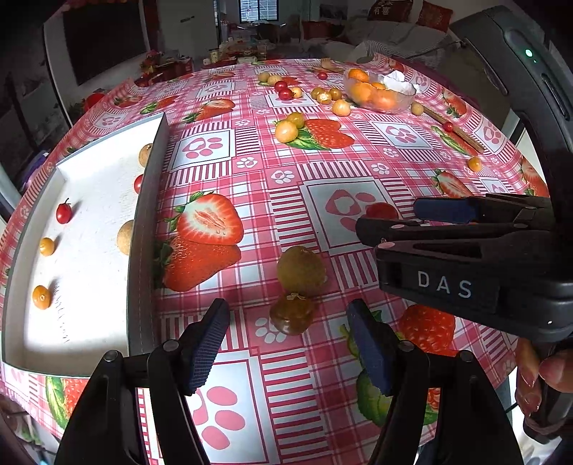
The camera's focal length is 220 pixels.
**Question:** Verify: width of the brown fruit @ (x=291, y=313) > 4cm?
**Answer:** Nope.

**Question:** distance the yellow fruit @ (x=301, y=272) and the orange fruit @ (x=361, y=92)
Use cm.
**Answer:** 29.2

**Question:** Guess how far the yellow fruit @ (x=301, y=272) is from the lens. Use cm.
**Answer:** 11.3

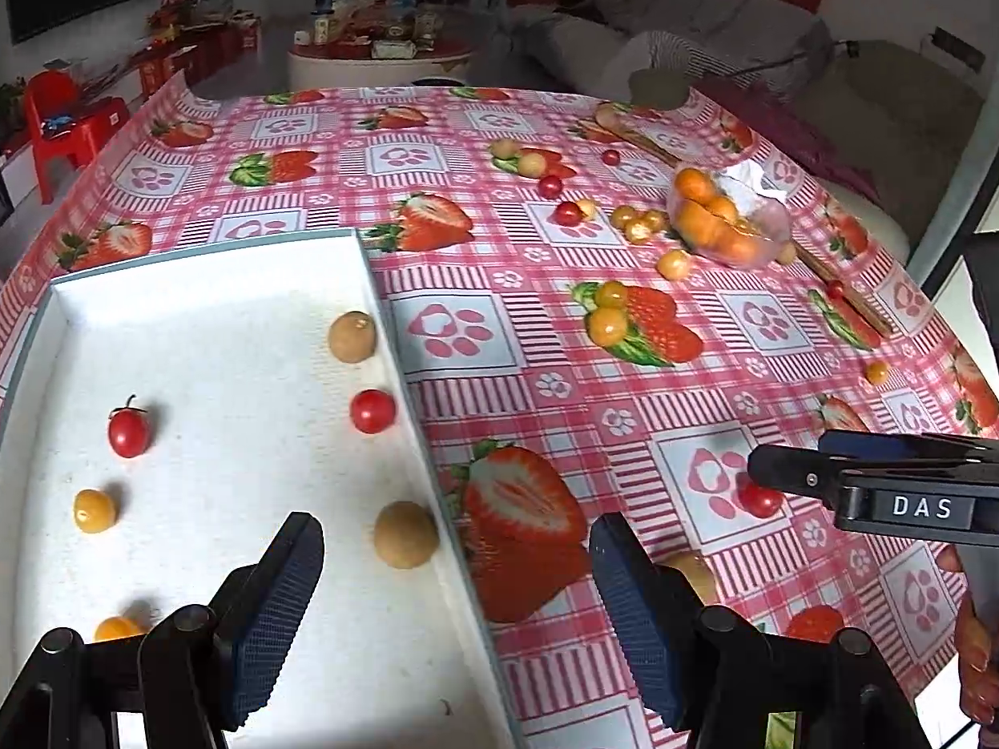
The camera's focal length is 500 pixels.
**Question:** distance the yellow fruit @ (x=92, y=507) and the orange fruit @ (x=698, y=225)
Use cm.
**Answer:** 44.0

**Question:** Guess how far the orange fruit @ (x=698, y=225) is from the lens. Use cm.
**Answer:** 35.2

